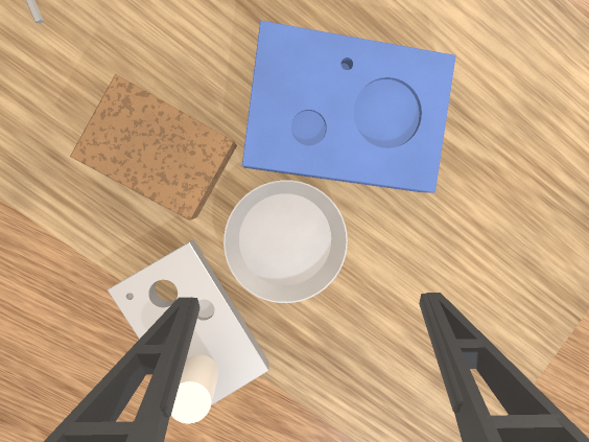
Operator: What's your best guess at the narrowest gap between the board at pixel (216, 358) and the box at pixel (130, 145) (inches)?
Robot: 0.7
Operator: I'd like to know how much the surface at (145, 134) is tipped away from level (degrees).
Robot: 0
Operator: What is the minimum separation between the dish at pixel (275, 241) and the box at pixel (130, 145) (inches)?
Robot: 0.8
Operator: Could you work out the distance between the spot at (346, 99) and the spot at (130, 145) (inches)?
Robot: 5.8
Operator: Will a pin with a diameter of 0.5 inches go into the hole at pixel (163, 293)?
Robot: Yes.
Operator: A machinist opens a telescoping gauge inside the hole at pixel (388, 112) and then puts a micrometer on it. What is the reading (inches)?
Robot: 1.9
